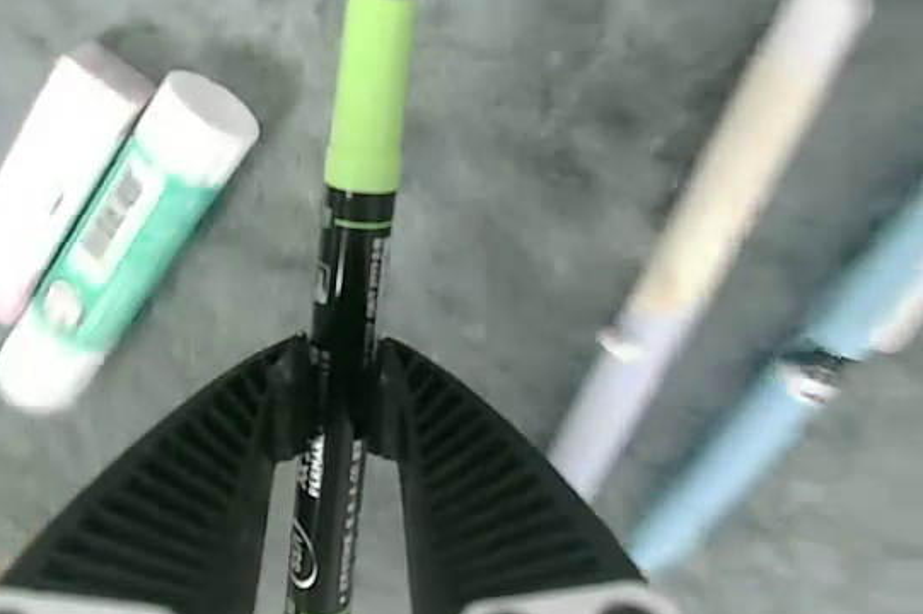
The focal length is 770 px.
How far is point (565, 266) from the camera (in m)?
0.172
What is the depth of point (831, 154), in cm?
15.8
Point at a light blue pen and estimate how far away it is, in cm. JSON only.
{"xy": [872, 309], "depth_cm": 15.8}
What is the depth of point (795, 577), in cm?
21.0
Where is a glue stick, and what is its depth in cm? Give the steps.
Position in the image: (193, 135)
Opposite edges: (79, 220), (161, 275)
Span in the image = sqrt((161 - 79)^2 + (275 - 220)^2) = 99 px
Physical span: about 2.0 cm
Distance from the camera = focal length * physical span / span in the image = 770 * 2.0 / 99 = 15.6 cm
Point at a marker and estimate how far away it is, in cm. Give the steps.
Position in the image: (773, 106)
Opposite edges: (671, 214), (735, 249)
Span in the image = sqrt((735 - 671)^2 + (249 - 214)^2) = 73 px
Physical span: about 1.4 cm
Distance from the camera = focal length * physical span / span in the image = 770 * 1.4 / 73 = 14.8 cm
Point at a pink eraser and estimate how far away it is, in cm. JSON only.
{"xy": [91, 101], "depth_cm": 14.7}
